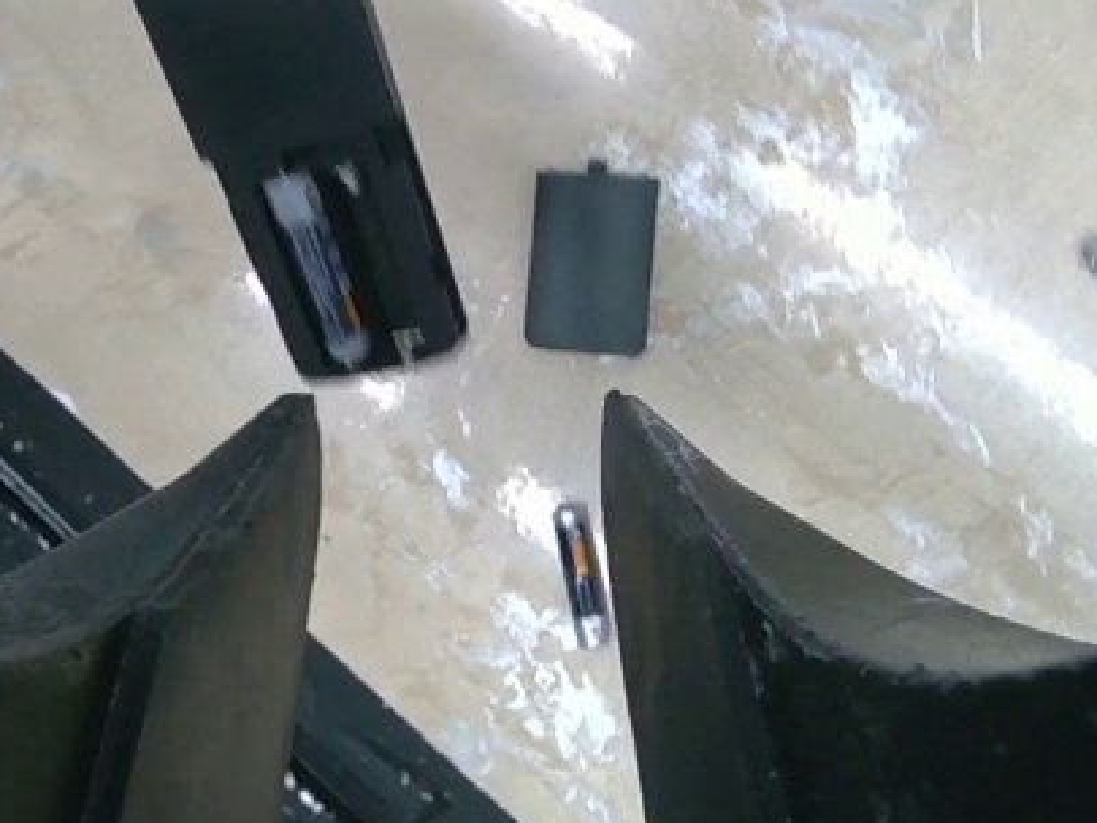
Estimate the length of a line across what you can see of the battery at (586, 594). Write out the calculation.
Actual size ≈ 4.4 cm
Edges: (569, 506), (596, 644)
Size in pixels = √((596 - 569)² + (644 - 506)²) = 141 px
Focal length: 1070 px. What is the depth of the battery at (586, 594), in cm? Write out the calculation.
Depth = focal length × actual size / size in pixels = 1070 × 4.4 / 141 = 33.4 cm
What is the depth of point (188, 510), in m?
0.100
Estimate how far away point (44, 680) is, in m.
0.055
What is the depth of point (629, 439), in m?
0.126
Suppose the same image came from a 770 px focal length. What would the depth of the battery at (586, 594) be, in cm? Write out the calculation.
Depth = focal length × actual size / size in pixels = 770 × 4.4 / 141 = 24.0 cm
